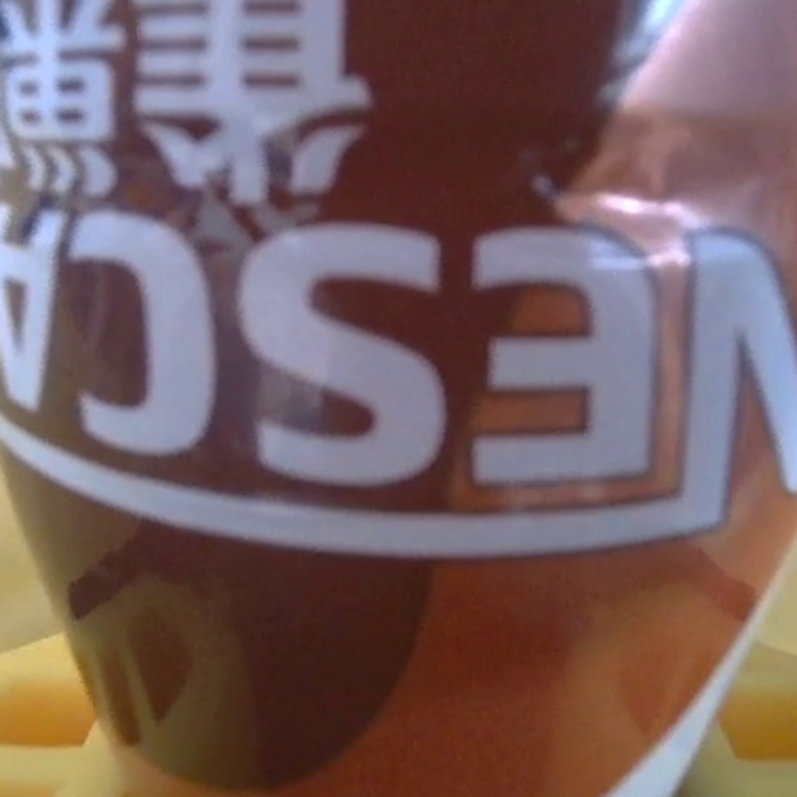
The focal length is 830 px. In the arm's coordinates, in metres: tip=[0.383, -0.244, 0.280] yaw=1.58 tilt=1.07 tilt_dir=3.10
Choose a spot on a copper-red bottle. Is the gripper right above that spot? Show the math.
Copper-red bottle: at (416, 254)
Where the gripper would land: (402, 633)
Offset right in the image ≈ -0.005 m
Offset up in the image ≈ 0.005 m
Image right, in the arm's axes = (cos(yaw), sin(yaw)) = (cos(1.58), sin(1.58)) = (-0.009, 1.000)
Image up, in the arm's axes = (-sin(yaw), cos(yaw)) = (-1.000, -0.009)
Move = offset right × image right + offset up × image up = -0.005 × (-0.009, 1.000) + 0.005 × (-1.000, -0.009) = (-0.005, -0.005) m
New position = tip + move = (0.383, -0.244) + (-0.005, -0.005) = (0.378, -0.249) m
Distance to move = √((-0.005)² + (-0.005)²) = 0.007 m
Lined up (within 0.02 m)? 0.007 < 0.02, so yes
